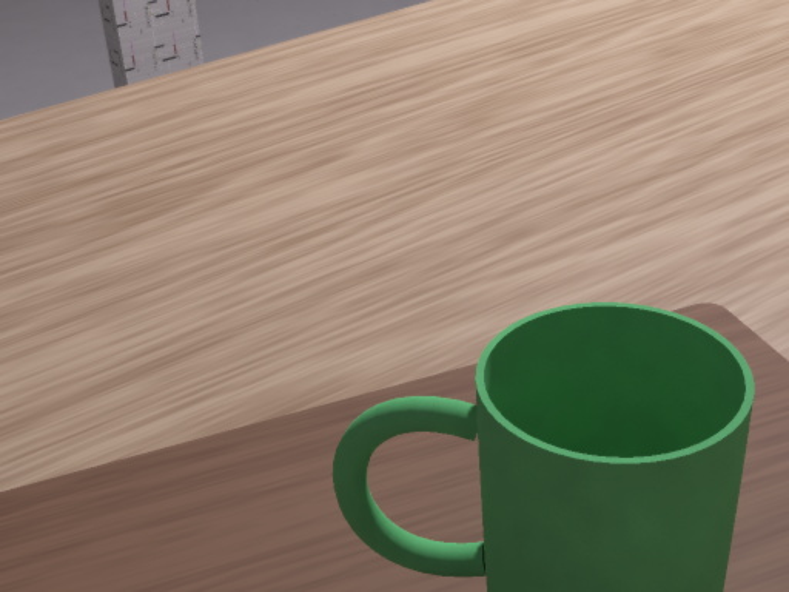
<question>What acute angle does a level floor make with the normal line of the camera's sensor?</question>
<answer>approximately 32°</answer>
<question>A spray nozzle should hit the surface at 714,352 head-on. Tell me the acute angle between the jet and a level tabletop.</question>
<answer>approximately 1°</answer>
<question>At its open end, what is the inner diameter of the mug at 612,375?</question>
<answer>approximately 67mm</answer>
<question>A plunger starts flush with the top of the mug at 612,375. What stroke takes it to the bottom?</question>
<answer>approximately 87mm</answer>
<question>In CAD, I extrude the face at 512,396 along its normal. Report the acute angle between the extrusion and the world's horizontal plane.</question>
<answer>approximately 1°</answer>
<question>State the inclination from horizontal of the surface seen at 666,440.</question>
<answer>approximately 89°</answer>
